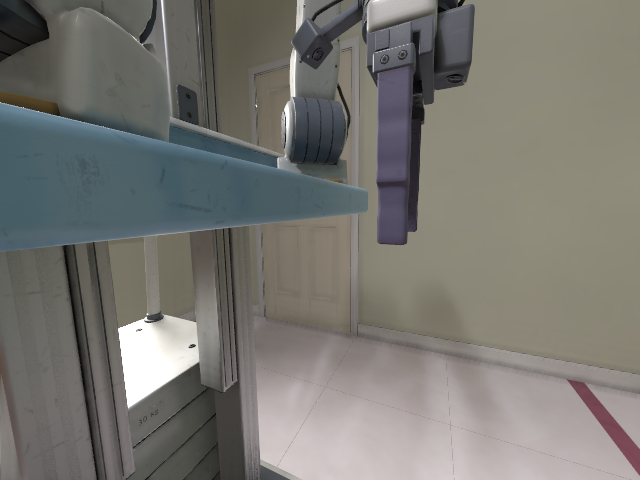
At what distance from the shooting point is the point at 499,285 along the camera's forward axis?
1489mm

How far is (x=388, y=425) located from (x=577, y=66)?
1932 mm

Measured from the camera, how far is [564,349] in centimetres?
140.0

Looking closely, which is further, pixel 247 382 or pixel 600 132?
pixel 600 132

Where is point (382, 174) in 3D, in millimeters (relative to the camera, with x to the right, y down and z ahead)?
(37, -38, 149)

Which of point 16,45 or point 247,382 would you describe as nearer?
point 16,45

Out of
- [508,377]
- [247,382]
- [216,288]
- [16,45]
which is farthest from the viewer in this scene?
[508,377]

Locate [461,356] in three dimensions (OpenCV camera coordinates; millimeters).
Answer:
(899, 740, 1609)

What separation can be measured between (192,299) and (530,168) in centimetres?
252.8

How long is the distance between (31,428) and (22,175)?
0.331 m

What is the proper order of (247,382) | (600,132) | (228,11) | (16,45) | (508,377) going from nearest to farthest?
1. (16,45)
2. (247,382)
3. (600,132)
4. (508,377)
5. (228,11)

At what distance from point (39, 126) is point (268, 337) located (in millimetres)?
1982

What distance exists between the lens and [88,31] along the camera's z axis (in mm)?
113

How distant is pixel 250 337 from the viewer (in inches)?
22.02

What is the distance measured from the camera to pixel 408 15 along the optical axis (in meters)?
0.145

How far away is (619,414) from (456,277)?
877mm

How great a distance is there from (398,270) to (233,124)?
5.832 feet

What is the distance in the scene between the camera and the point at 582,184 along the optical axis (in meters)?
1.288

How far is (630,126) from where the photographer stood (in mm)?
1194

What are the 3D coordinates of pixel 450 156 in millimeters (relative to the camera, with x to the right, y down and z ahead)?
(779, -498, 1512)

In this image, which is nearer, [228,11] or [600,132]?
[600,132]

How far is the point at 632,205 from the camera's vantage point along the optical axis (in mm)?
1224

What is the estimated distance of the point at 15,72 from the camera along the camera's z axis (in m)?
0.128
